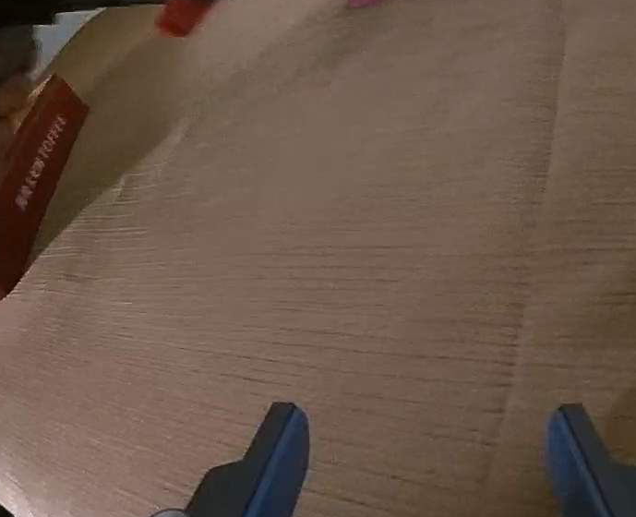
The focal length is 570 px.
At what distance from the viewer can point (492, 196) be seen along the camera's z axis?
183mm

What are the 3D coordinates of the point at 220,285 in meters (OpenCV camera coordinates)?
(-0.042, 0.011, 0.239)

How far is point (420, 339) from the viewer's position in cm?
16.9

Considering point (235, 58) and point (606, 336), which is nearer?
point (606, 336)

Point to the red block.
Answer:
(178, 17)

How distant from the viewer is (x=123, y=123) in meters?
0.420

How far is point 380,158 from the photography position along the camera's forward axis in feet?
0.742

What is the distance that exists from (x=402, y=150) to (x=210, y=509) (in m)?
0.169

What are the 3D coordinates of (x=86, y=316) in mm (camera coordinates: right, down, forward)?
(-127, 30, 291)

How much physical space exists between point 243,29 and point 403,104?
8.18 inches

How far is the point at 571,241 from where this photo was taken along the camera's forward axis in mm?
157

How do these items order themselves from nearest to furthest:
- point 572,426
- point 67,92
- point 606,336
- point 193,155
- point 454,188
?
point 572,426 → point 606,336 → point 454,188 → point 193,155 → point 67,92

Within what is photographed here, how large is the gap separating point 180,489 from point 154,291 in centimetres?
10.4

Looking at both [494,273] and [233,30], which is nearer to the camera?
[494,273]

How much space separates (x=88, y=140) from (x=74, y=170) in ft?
0.113

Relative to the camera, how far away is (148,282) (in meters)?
0.273

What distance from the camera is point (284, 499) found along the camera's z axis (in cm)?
9.9

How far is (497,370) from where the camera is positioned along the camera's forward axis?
149 millimetres
